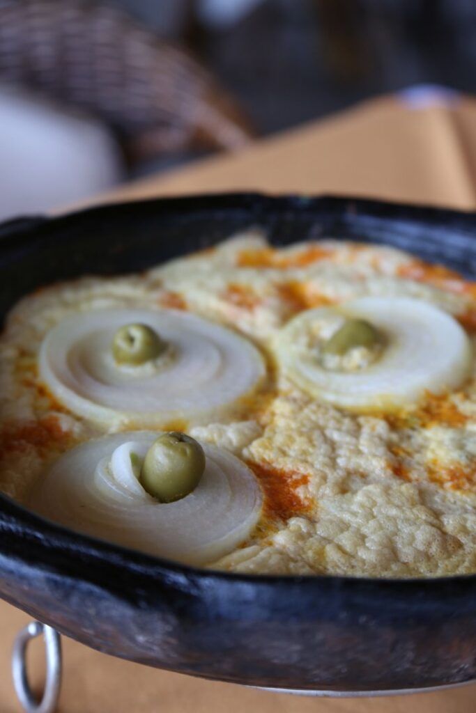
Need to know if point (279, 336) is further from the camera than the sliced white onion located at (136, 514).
Yes

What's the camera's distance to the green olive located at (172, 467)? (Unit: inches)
16.5 in or so.

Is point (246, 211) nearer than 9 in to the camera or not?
No

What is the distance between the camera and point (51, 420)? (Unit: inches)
Depth: 18.4 in.

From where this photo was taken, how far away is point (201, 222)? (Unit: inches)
Estimated at 22.8 in.

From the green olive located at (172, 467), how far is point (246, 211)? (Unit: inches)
Close to 7.6 in.

